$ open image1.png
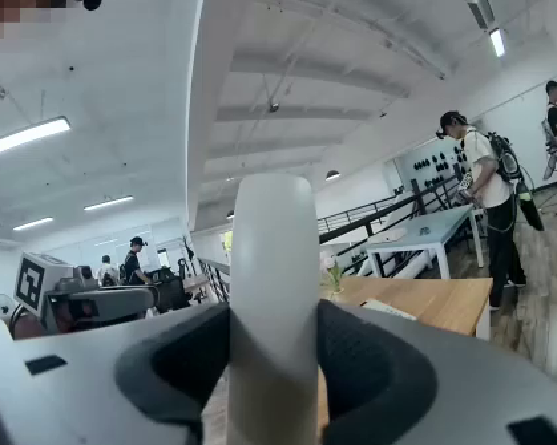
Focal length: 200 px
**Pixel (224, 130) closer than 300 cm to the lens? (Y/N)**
N

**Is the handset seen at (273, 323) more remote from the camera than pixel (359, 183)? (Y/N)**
N

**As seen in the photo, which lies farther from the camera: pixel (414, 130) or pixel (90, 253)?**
pixel (414, 130)

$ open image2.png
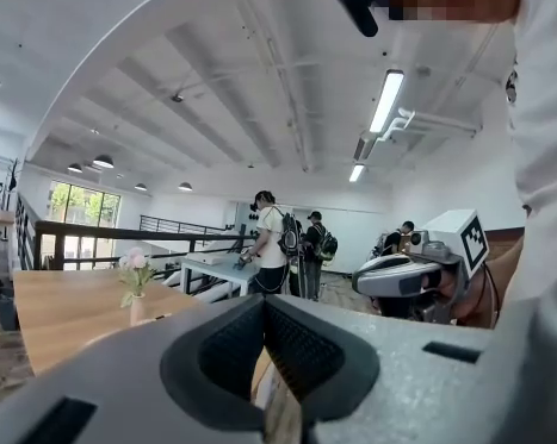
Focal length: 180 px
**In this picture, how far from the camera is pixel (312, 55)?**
approx. 185 cm

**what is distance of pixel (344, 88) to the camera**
approx. 239 cm

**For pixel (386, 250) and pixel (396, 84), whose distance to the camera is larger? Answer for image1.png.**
pixel (396, 84)

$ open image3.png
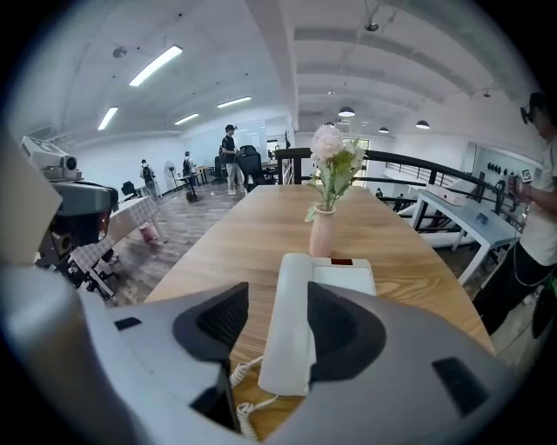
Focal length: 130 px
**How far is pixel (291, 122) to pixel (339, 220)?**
approx. 550 cm

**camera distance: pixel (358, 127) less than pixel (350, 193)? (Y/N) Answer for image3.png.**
N

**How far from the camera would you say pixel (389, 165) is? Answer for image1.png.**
approx. 554 cm

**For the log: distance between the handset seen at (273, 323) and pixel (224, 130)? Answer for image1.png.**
approx. 479 cm

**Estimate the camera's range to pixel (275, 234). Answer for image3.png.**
approx. 43 cm

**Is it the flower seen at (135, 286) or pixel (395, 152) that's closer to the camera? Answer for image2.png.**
the flower seen at (135, 286)

